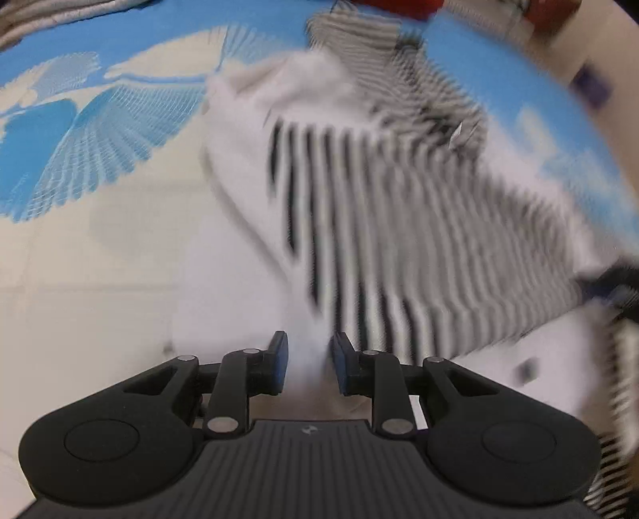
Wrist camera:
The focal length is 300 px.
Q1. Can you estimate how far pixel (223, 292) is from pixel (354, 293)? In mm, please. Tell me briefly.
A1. distance from pixel (354, 293) to pixel (223, 292) is roughly 82 millimeters

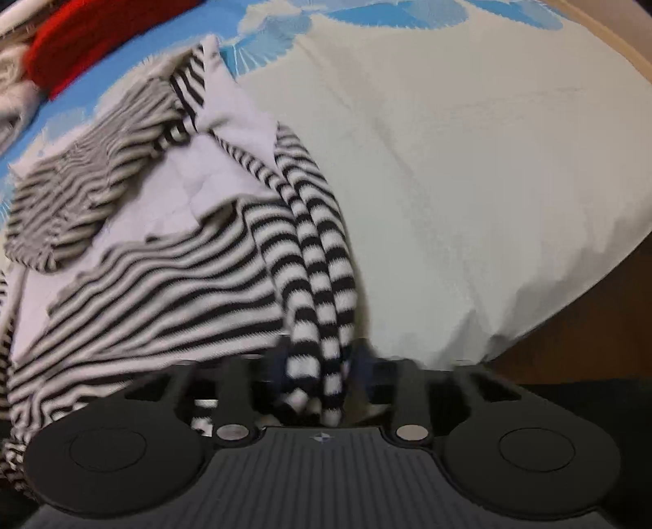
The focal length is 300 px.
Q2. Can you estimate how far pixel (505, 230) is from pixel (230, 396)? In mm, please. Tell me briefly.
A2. distance from pixel (230, 396) to pixel (505, 230) is roughly 187 millimeters

